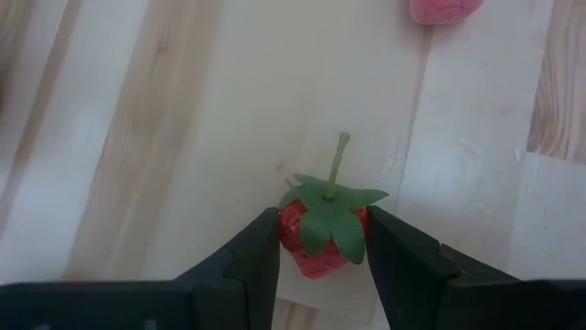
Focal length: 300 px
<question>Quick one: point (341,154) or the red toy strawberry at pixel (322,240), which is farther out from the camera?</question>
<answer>Point (341,154) lies farther out.</answer>
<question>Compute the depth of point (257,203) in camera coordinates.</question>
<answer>12.6 centimetres from the camera.</answer>
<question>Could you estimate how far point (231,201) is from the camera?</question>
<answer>Around 12.7 centimetres.</answer>
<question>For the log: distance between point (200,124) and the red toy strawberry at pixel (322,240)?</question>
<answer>Estimated: 7.7 centimetres.</answer>
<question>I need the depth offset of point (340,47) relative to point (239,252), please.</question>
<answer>It's 6.1 centimetres farther away.</answer>
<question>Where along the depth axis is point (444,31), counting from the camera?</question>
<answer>The camera is 12.6 centimetres from point (444,31).</answer>
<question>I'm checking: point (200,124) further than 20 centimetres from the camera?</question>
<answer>no</answer>
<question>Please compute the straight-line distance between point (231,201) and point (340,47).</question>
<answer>About 8.2 centimetres, straight-line.</answer>
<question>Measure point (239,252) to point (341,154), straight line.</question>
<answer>Around 6.7 centimetres.</answer>
